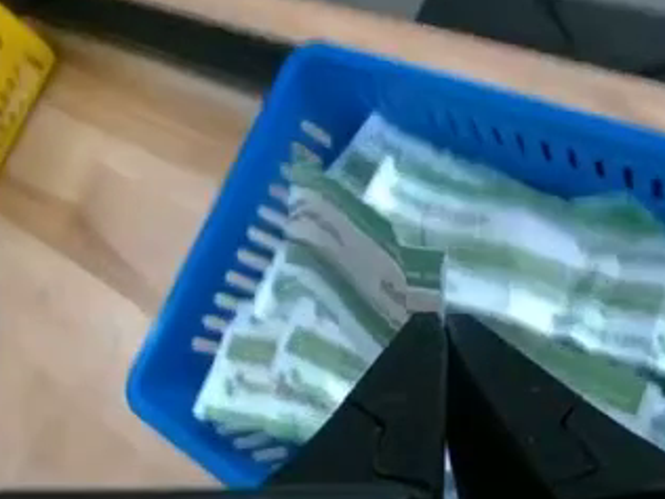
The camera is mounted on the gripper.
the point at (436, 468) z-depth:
6.1 centimeters
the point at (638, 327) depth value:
14.5 centimeters
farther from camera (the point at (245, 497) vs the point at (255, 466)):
The point at (255, 466)
